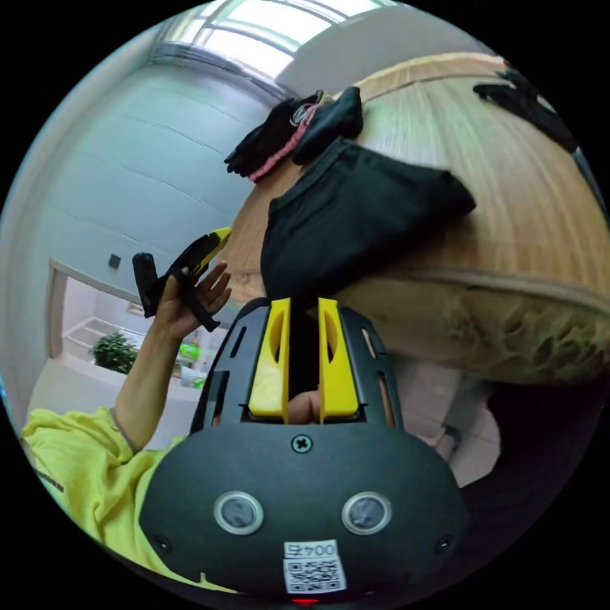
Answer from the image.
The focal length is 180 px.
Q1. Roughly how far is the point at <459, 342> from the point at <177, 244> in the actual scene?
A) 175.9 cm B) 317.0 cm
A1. A

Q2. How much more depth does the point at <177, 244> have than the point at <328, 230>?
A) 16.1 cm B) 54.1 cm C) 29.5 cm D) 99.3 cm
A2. D

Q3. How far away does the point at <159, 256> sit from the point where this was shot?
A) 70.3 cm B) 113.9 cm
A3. B

